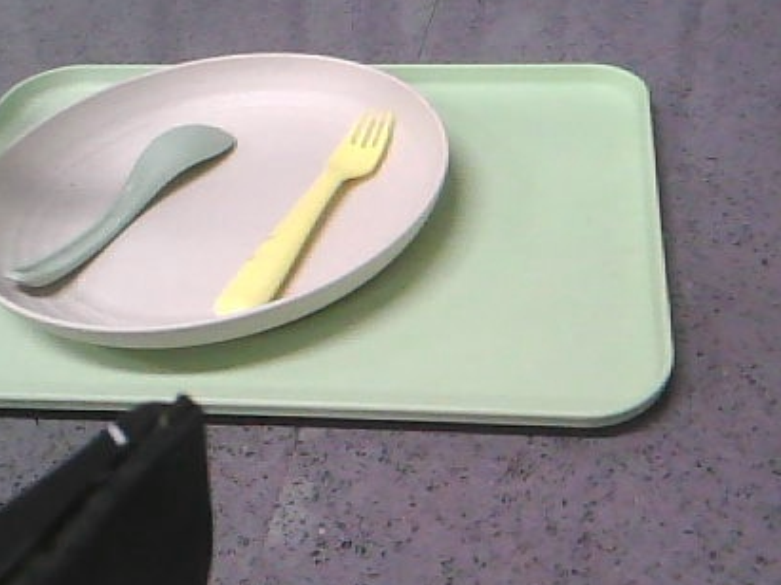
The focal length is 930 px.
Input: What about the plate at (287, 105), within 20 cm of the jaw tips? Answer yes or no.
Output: No
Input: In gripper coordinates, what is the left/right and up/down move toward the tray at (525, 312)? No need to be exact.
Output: 2 cm right, then 11 cm down
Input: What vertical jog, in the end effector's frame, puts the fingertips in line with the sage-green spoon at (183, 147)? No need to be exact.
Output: 7 cm down
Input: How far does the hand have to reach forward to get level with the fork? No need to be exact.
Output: 36 cm
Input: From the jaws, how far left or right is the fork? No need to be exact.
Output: 7 cm left
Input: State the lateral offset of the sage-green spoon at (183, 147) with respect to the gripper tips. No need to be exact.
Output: 16 cm left
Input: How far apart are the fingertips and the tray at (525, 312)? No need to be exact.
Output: 28 cm
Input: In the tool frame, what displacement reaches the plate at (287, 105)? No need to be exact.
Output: 11 cm left, then 6 cm down, then 41 cm forward
